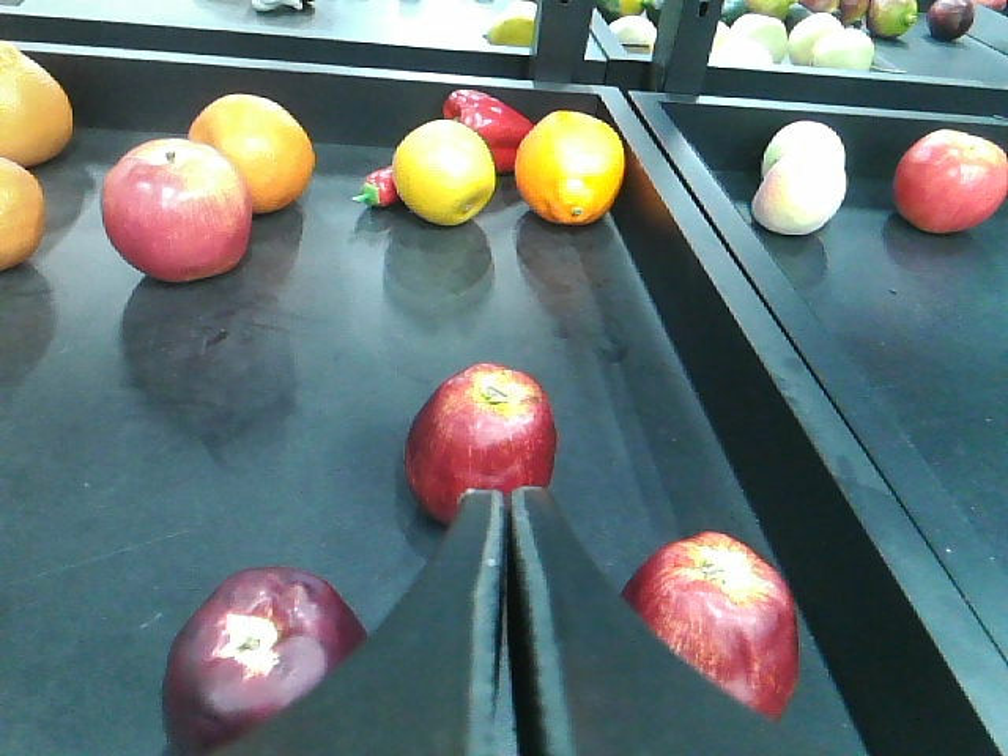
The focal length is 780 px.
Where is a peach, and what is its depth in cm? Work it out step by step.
Pixel: (794, 175)
Opposite edges: (762, 185), (839, 208)
Apparent span = √((839 − 762)² + (208 − 185)²) = 80 px
True span ≈ 6.9 cm
Depth = focal length × true span ÷ apparent span = 780 × 6.9 ÷ 80 = 67.3 cm
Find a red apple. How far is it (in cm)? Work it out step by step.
Pixel: (481, 438)
Opposite edges: (405, 466), (551, 409)
Apparent span = √((551 − 405)² + (466 − 409)²) = 157 px
True span ≈ 7.9 cm
Depth = focal length × true span ÷ apparent span = 780 × 7.9 ÷ 157 = 39.2 cm
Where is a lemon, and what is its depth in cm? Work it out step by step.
Pixel: (443, 172)
Opposite edges: (406, 135), (481, 209)
Apparent span = √((481 − 406)² + (209 − 135)²) = 105 px
True span ≈ 8.4 cm
Depth = focal length × true span ÷ apparent span = 780 × 8.4 ÷ 105 = 62.4 cm
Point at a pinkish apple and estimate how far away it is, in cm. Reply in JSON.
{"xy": [178, 207], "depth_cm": 50.5}
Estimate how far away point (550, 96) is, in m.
0.779
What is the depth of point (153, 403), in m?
0.455
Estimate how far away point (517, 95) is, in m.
0.774
